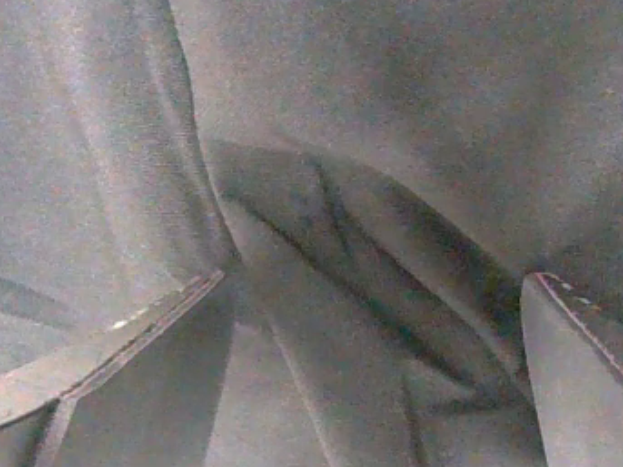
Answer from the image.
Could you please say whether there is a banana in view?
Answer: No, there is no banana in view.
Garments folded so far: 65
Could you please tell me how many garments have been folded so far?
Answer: 65 garments
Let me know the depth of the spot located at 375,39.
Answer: roughly 13.2 cm
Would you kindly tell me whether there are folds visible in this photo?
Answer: Yes, there are.
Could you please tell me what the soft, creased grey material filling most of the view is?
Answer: Grey fabric
